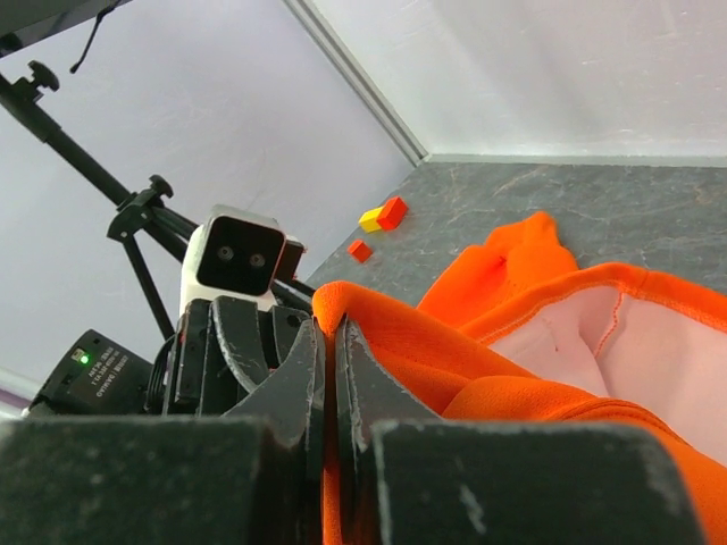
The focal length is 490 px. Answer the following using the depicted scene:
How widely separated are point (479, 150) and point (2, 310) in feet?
2.71

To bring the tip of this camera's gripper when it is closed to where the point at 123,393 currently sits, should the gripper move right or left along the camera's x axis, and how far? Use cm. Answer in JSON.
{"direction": "left", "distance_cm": 12.6}

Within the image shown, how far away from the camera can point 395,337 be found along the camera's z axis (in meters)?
0.16

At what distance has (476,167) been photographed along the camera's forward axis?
0.74m

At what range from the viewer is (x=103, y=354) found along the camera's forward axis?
0.895ft

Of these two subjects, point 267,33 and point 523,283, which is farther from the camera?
point 267,33

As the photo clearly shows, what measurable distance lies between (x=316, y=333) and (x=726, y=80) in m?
0.44

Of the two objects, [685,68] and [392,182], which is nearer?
[685,68]

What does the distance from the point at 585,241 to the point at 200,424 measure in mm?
492

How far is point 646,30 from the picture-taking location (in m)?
0.42

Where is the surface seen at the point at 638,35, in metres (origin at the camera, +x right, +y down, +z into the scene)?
(0.235, -0.202, 0.429)

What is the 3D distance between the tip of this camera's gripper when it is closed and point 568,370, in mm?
264

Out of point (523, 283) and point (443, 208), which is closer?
point (523, 283)

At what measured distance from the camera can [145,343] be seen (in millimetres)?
870

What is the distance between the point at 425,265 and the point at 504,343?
0.26 meters

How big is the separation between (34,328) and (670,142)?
940mm

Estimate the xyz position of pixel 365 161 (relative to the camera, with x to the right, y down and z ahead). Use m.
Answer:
(0.002, -0.212, 0.944)

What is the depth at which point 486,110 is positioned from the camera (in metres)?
0.69

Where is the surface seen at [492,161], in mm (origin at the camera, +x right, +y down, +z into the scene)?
(184, -159, 715)

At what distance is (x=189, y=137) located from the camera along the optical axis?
82.2 centimetres

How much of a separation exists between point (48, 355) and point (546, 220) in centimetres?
82.1

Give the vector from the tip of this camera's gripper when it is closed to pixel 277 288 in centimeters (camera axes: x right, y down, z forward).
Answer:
(-4.2, -0.7, 14.1)

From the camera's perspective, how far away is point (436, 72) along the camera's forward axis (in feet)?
2.33

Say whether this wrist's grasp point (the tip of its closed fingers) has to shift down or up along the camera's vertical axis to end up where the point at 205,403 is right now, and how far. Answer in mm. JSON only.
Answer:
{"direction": "down", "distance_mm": 41}

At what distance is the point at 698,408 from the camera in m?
0.30

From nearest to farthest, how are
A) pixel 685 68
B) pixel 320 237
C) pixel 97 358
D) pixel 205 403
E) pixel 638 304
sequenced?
pixel 205 403 → pixel 97 358 → pixel 638 304 → pixel 685 68 → pixel 320 237

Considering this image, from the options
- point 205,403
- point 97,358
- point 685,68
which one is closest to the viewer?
point 205,403
